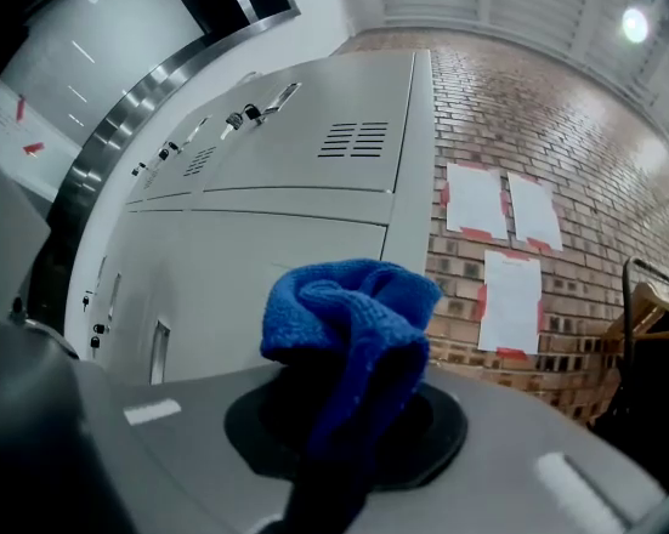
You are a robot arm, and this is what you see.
Looking at this photo, is pixel (244, 117) or the cabinet at pixel (289, 192) farther from where the picture was taken? Answer in JSON. -> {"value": "pixel (244, 117)"}
How far from the camera would you say pixel (396, 297) is (centimetres)? Answer in JSON. -> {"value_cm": 8.6}
Depth to pixel (290, 299), please. [centimetres] Answer in JSON. -> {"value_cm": 7.8}
checking depth order, pixel (504, 187) or pixel (243, 135) nearer the camera? Answer in JSON. -> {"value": "pixel (243, 135)"}
Could you figure out which of pixel (192, 336) and pixel (268, 111) is farther away? Answer in JSON. -> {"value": "pixel (268, 111)"}
Next, the distance between the cabinet at pixel (289, 192) and pixel (504, 187). [centimetres] Answer in JSON. -> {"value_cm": 79.0}
